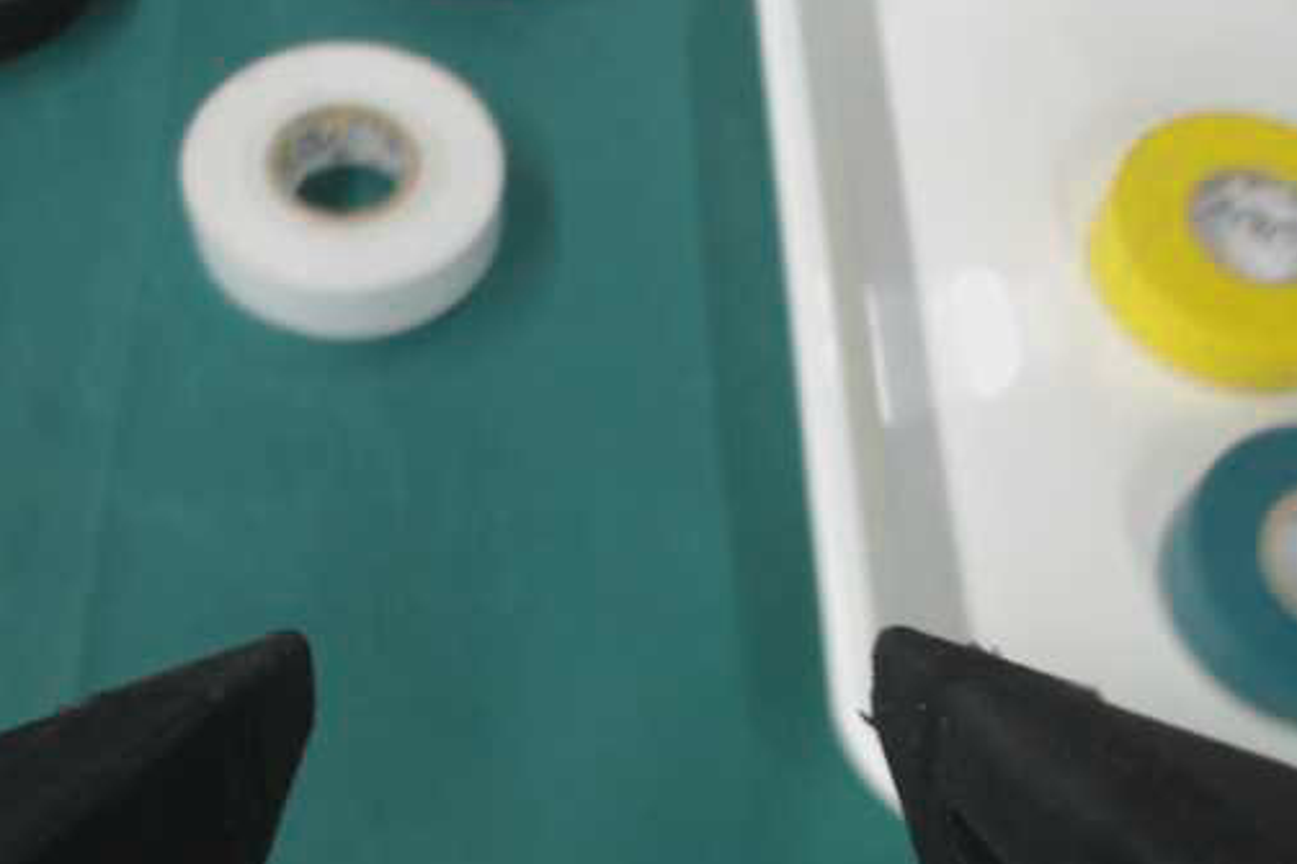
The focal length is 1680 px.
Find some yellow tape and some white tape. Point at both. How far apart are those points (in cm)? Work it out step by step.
Yellow tape: at (1246, 251), depth ≈ 40.3 cm
White tape: at (359, 272), depth ≈ 38.1 cm
Difference in the image plane ≈ 21.0 cm
Depth difference = 40.3 − 38.1 = 2.2 cm
Distance = √(difference in the image plane² + depth difference²) = √(21.0² + 2.2²) = 21.1 cm
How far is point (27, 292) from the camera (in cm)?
39.2
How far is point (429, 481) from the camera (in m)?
0.38
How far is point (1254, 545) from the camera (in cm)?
36.4
